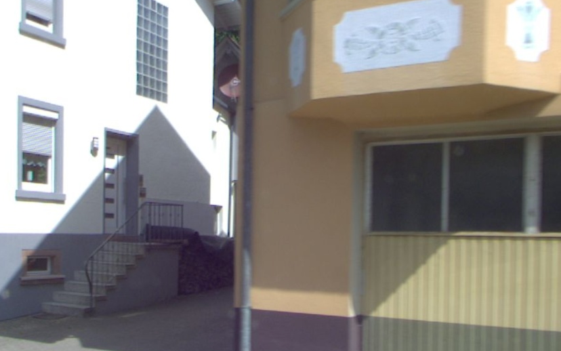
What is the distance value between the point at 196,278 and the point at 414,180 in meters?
9.33

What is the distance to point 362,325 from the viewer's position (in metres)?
6.69

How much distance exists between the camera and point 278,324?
6.84 m

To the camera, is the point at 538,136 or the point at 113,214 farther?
the point at 113,214

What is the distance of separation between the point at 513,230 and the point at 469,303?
0.75 metres

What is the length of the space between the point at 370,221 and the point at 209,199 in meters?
11.3

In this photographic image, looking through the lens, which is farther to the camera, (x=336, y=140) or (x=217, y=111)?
(x=217, y=111)

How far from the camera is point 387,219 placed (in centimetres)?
671

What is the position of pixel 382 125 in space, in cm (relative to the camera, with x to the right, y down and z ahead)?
(96, -45, 656)

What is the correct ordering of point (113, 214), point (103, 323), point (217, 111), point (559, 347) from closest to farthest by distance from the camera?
point (559, 347) < point (103, 323) < point (113, 214) < point (217, 111)

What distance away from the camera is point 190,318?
11.7 m

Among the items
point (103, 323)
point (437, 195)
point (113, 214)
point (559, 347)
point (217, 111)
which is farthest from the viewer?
point (217, 111)

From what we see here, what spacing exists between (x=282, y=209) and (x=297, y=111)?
977 mm

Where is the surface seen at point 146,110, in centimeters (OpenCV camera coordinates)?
(-313, -144, 1547)

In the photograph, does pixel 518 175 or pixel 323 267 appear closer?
pixel 518 175

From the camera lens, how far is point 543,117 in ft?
19.6

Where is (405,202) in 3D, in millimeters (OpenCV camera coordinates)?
(1197, 269, 6643)

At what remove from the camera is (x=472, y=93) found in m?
5.82

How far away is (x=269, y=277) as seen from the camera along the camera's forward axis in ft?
22.9

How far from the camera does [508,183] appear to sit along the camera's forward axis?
6.31m

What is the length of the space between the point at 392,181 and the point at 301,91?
1.24 metres

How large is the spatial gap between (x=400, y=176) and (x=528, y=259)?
1364 millimetres

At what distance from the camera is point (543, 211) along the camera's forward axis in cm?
618
